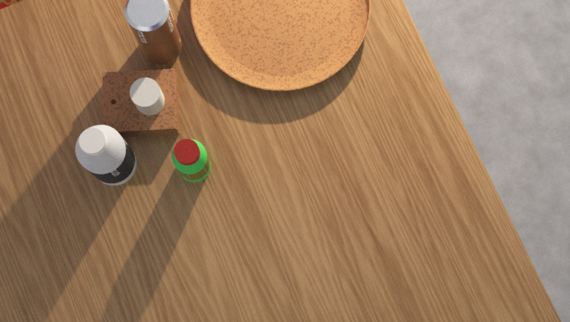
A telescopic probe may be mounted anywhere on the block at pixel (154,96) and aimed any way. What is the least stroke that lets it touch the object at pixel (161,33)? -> 15 mm
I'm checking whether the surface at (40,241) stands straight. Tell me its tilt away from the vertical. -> 90 deg
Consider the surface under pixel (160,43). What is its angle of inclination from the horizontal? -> 90 deg
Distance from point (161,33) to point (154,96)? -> 78 mm
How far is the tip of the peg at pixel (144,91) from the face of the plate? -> 42 mm
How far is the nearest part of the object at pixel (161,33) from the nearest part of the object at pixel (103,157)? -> 113 mm
